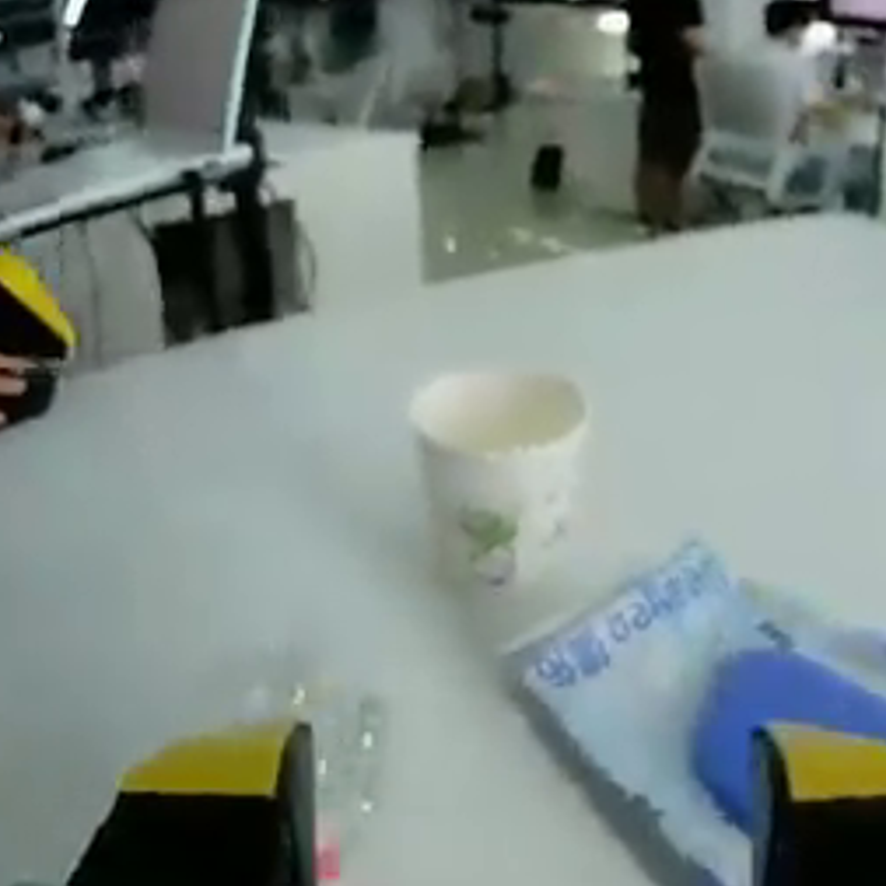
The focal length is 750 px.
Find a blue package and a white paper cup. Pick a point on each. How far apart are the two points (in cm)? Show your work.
Blue package: pixel (761, 688), depth ≈ 24.0 cm
White paper cup: pixel (481, 474), depth ≈ 26.8 cm
Difference across the image ≈ 12.4 cm
Depth difference = 26.8 - 24.0 = 2.8 cm
Total distance = sqrt(difference across the image^2 + depth difference^2) = sqrt(12.4^2 + 2.8^2) = 12.7 cm
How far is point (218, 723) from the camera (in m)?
0.239
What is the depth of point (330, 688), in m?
0.259
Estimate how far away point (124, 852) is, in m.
0.066
